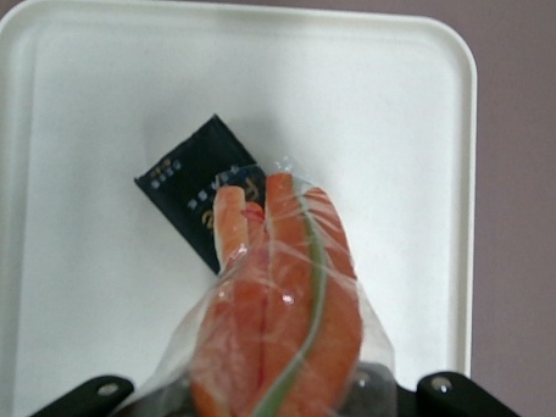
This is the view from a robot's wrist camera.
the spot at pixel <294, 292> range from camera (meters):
0.119
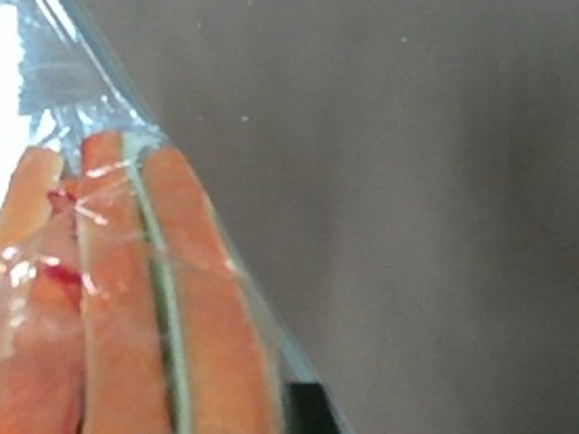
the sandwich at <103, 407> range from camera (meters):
0.119
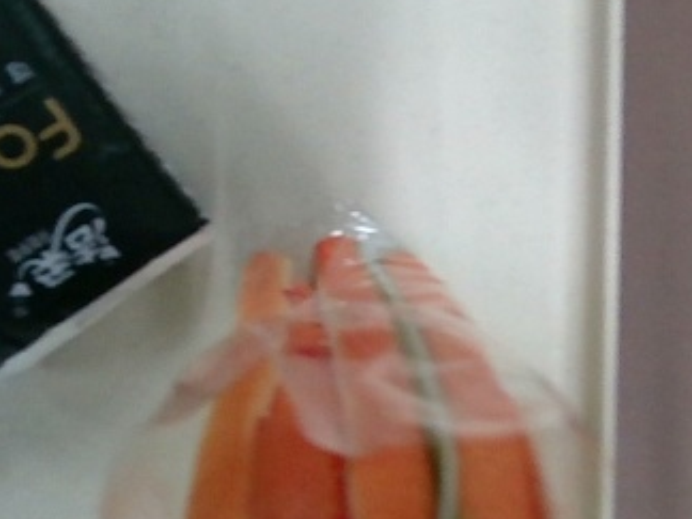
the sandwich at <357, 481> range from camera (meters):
0.109
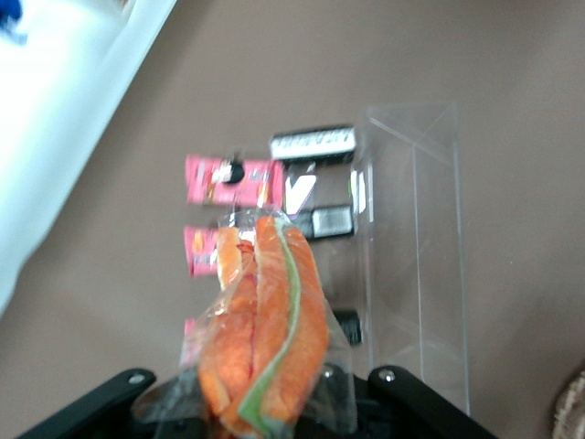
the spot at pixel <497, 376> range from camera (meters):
0.417
